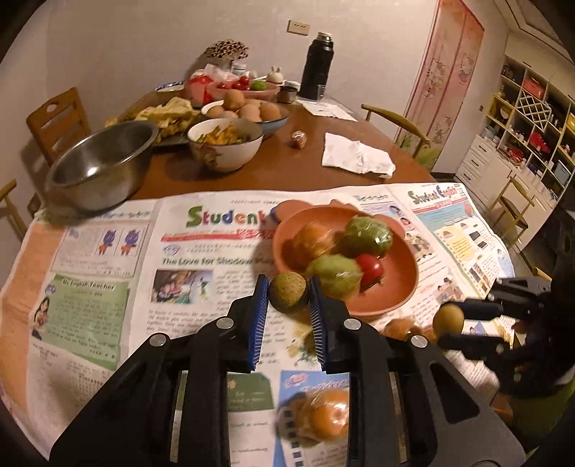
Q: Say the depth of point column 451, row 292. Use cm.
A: about 22.2 cm
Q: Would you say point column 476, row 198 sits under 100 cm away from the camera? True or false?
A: false
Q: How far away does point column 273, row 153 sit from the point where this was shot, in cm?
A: about 38.7 cm
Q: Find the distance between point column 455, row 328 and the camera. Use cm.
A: about 10.9 cm
